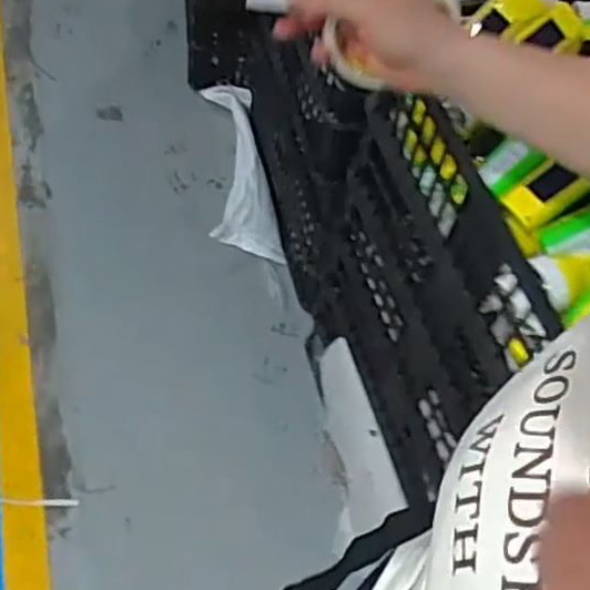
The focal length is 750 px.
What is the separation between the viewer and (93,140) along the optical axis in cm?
195.2

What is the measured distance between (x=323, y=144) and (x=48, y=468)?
2.520ft

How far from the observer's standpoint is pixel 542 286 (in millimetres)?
695

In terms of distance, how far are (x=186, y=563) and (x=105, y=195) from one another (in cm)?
92.2

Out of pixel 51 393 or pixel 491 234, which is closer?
pixel 491 234

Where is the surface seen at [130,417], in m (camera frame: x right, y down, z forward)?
(-0.319, 0.235, 1.441)

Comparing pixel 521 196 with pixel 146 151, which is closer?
pixel 521 196

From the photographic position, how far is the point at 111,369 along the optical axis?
4.947ft

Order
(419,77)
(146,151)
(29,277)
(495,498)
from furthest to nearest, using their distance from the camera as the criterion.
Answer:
(146,151) → (29,277) → (419,77) → (495,498)

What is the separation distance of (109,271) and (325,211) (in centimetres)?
61.0

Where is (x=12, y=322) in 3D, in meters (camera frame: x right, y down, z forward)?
(-0.588, 0.055, 1.528)

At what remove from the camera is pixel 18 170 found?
1773mm

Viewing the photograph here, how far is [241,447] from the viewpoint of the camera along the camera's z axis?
1.42m

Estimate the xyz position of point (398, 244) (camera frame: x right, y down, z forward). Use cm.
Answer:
(13.8, -6.9, 101.4)

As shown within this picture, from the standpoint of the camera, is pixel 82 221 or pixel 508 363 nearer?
pixel 508 363

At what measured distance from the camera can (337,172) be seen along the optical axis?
3.979 feet

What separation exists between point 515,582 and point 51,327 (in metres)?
1.44

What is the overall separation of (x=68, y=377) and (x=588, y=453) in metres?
1.36

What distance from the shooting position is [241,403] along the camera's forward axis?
1.46 meters

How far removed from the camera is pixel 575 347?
271 millimetres

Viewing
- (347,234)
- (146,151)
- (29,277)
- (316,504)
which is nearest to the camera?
(347,234)

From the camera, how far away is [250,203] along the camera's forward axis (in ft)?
5.46

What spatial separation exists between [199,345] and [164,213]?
369 mm
